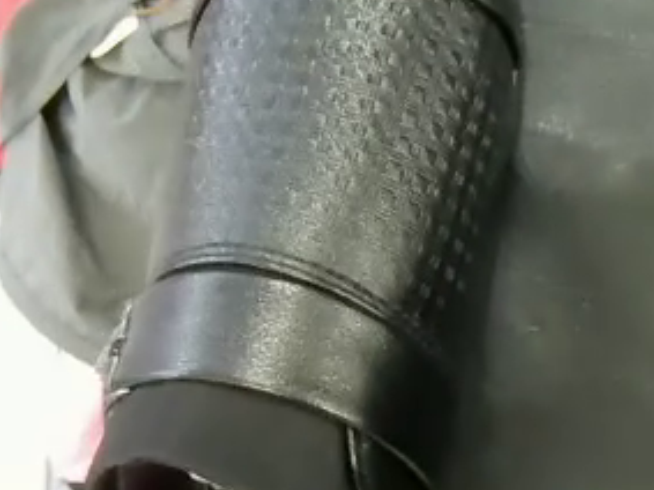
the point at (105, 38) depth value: 0.495 m.
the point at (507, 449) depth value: 0.222 m.
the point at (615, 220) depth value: 0.203 m.
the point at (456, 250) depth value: 0.168 m.
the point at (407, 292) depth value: 0.157 m.
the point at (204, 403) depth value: 0.141 m.
